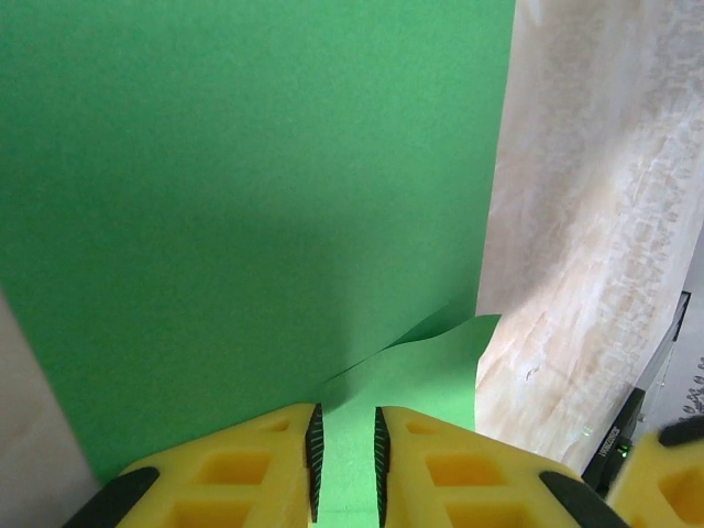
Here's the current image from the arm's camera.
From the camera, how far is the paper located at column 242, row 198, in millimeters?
about 66mm
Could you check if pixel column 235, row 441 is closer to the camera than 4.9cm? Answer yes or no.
no
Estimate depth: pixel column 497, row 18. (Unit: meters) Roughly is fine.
about 0.10m
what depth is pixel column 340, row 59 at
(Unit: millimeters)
about 72mm
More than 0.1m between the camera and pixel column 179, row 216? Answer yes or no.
no
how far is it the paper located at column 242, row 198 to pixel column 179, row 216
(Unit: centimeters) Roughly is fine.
about 1cm
